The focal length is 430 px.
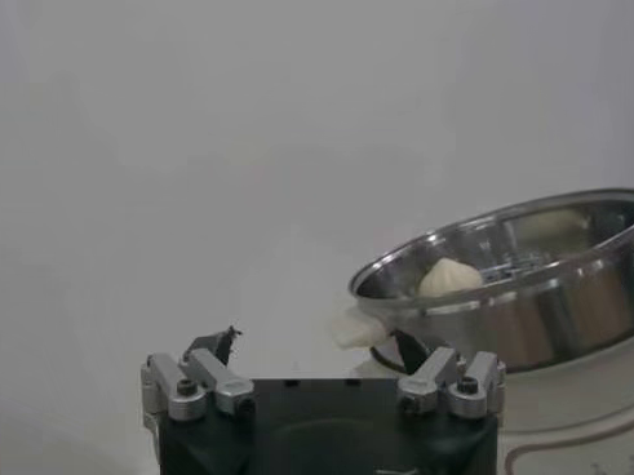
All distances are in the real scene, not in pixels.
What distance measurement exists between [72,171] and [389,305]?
0.543m

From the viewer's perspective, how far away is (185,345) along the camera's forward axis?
2.290ft

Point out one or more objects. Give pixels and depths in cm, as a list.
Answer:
- baozi (449, 276): 49.8 cm
- steamer (550, 297): 32.8 cm

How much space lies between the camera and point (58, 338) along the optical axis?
662 mm

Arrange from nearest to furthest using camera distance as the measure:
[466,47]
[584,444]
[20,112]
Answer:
[584,444] → [20,112] → [466,47]

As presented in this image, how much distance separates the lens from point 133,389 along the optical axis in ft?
2.262

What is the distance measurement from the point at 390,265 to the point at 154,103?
44.2 centimetres

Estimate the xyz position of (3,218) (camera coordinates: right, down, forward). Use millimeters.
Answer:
(-492, -29, 632)

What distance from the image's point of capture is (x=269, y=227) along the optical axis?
70.2 centimetres

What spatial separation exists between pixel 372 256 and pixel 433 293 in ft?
0.790

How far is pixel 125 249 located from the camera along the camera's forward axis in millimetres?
668

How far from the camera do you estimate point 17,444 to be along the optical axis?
26.25 inches

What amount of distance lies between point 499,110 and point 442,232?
12.44 inches

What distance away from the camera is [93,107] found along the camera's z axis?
0.641 m

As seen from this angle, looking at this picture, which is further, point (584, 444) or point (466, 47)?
point (466, 47)

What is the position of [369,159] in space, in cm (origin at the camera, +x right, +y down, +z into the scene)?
(8.7, -13.0, 71.8)

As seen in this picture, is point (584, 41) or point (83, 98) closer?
point (83, 98)

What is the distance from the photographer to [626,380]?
0.334 meters
